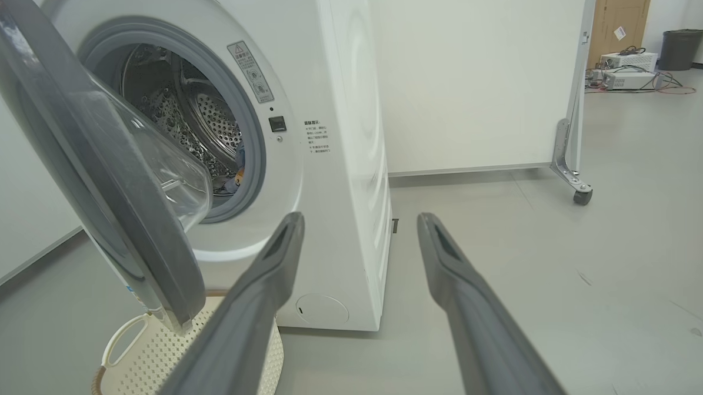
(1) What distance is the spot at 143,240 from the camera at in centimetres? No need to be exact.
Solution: 22cm
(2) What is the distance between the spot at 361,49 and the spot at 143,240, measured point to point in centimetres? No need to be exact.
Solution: 50cm
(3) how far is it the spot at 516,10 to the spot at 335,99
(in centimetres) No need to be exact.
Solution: 74cm
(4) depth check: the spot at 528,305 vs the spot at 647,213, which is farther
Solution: the spot at 647,213
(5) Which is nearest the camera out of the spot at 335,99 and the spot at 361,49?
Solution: the spot at 335,99
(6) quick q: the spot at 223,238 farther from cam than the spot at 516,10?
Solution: no
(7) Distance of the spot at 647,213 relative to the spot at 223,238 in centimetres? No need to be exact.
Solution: 114cm
